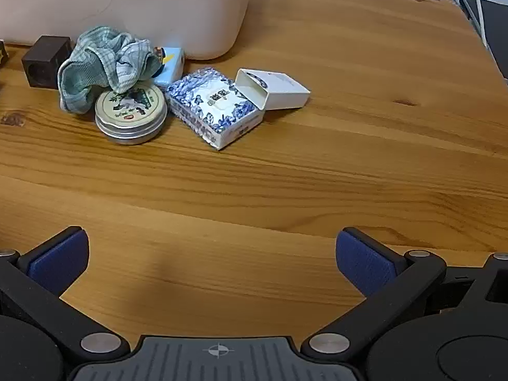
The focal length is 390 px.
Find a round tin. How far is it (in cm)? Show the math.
Position in the image: (130, 109)
Edges: (96, 125), (167, 104)
Span in pixels = √((167 - 96)² + (125 - 104)²) = 74 px
Real span ≈ 5.4 cm
Distance = focal length × real span / span in pixels = 390 × 5.4 / 74 = 28.5 cm
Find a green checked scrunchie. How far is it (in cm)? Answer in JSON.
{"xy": [103, 65], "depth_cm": 27.6}
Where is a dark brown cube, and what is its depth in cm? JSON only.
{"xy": [44, 61], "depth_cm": 30.6}
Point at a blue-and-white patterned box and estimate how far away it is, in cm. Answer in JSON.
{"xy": [214, 106], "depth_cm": 28.2}
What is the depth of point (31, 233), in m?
0.230
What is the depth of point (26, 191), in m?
0.253
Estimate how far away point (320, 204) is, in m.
0.252
